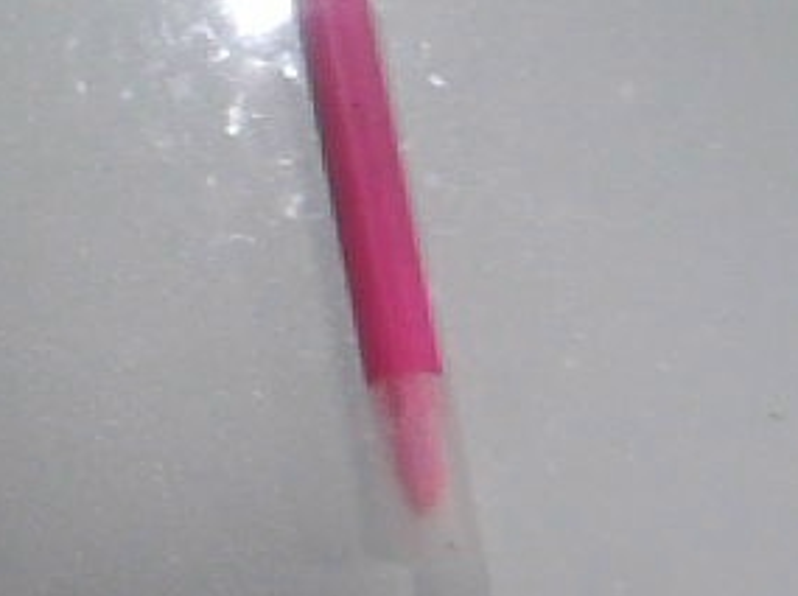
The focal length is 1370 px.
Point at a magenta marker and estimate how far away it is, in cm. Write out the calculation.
Pixel: (376, 228)
Endpoints: (348, 280), (422, 265)
Apparent size = √((422 - 348)² + (280 - 265)²) = 76 px
Physical size ≈ 1.5 cm
Depth = focal length · physical size / apparent size = 1370 · 1.5 / 76 = 27.0 cm
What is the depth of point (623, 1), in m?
0.295
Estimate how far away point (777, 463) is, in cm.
27.6
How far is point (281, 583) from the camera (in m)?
0.269
